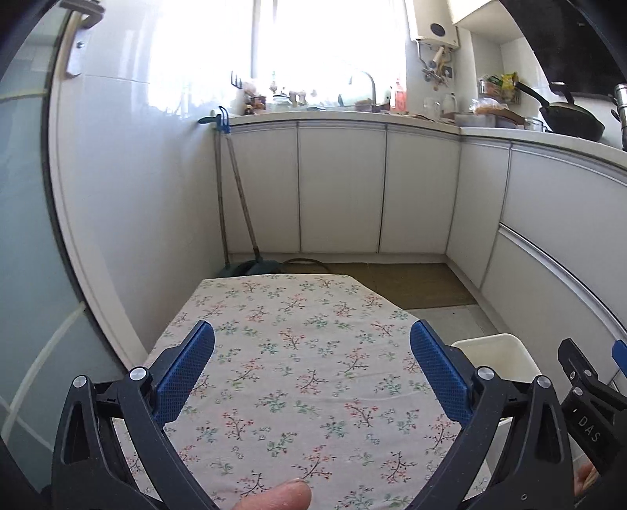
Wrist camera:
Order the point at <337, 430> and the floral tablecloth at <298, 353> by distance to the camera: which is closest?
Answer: The nearer one is the point at <337, 430>.
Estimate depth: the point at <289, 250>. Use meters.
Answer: That's 1.258 m.
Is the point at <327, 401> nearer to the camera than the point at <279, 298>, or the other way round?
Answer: The point at <327, 401> is the nearer one.
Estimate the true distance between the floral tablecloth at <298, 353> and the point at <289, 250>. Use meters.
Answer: Around 0.841 m.
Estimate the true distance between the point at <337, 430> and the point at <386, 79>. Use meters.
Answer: Roughly 1.920 m.
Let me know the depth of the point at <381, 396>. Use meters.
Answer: 0.354 m, roughly.
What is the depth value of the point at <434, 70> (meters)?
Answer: It's about 1.153 m away.
